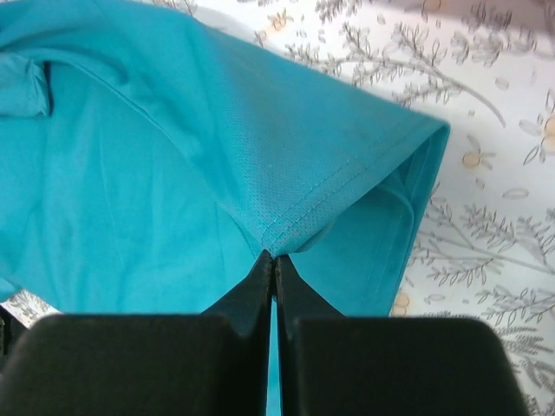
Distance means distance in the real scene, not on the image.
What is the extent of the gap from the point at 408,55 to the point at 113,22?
0.232 metres

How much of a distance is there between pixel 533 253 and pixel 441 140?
79 mm

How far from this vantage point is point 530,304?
19.0cm

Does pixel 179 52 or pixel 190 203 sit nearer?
pixel 179 52

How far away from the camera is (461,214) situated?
198 millimetres

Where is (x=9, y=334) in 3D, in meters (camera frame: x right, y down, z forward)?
(-0.390, 0.178, 0.490)

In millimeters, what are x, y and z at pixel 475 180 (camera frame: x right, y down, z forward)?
(113, -18, 192)

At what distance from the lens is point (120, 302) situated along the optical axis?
35.2 cm

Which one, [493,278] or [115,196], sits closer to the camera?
[493,278]

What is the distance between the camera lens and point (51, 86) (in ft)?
1.127

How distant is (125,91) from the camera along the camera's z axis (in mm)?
284

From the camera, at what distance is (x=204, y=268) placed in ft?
0.964

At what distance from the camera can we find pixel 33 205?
38.8 centimetres

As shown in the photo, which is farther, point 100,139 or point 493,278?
point 100,139

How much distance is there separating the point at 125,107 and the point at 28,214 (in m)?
0.205

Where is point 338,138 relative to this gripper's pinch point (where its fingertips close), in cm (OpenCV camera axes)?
(3.2, -5.6, 2.3)

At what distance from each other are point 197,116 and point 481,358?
9.55 inches

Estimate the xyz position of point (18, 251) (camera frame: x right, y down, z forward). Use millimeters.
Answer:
(-310, 48, 403)

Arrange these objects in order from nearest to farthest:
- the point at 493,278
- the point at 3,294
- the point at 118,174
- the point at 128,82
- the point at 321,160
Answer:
the point at 321,160
the point at 493,278
the point at 128,82
the point at 118,174
the point at 3,294

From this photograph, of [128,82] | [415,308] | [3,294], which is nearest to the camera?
[415,308]

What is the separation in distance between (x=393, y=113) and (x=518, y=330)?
0.145 metres

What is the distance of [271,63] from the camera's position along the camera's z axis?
0.713ft

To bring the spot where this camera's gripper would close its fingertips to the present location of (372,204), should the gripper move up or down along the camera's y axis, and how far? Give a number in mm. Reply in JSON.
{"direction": "up", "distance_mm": 24}

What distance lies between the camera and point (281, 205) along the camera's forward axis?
0.145 metres

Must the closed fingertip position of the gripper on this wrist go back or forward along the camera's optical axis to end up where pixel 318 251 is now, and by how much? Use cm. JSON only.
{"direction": "forward", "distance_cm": 8.7}

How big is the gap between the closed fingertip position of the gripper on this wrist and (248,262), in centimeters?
12.5

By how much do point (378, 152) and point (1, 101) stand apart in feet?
1.320
